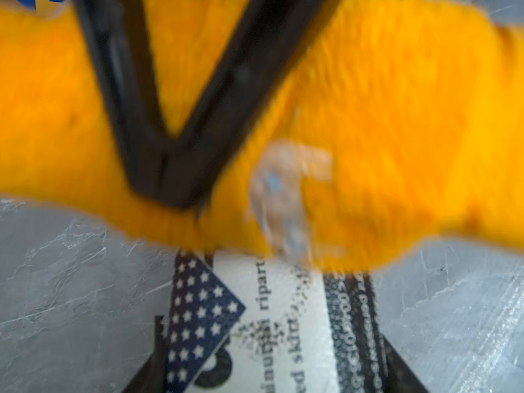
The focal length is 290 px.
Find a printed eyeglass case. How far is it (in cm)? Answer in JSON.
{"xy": [275, 321], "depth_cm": 6.9}
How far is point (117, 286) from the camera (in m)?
0.266
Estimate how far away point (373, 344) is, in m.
0.071
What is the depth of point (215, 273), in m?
0.076
